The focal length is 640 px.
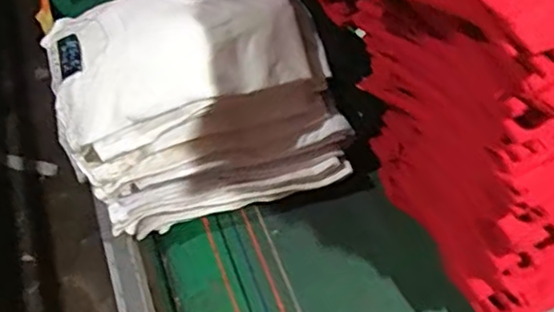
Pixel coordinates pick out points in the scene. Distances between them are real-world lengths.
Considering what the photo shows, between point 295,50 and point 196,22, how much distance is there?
0.398ft

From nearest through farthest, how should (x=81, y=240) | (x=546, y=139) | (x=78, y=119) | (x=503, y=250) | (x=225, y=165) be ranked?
(x=546, y=139) < (x=503, y=250) < (x=78, y=119) < (x=225, y=165) < (x=81, y=240)

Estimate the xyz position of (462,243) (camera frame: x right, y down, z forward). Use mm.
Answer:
(181, 86, 632)

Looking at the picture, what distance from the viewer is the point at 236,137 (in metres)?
0.681

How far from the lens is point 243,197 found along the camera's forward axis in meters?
0.724

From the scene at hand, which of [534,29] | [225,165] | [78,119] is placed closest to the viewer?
[534,29]

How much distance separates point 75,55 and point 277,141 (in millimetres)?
232

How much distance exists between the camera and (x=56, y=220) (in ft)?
5.490

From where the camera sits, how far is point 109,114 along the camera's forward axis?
0.625 m

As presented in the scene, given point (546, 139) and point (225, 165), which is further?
point (225, 165)

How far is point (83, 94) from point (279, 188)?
24.1 centimetres

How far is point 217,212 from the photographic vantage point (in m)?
0.727

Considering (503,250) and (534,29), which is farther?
(503,250)

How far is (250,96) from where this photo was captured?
0.657 metres

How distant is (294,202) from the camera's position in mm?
758

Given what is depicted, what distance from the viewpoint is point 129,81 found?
63.3 centimetres

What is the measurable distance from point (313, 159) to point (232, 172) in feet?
0.317

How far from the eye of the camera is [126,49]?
2.140 feet

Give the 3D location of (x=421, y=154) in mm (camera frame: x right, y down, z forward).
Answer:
(148, -2, 662)

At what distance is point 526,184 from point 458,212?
0.133 metres

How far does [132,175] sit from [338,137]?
235 millimetres

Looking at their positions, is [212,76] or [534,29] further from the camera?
[212,76]

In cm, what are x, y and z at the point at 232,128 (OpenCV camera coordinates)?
(-4.7, -2.9, 67.3)
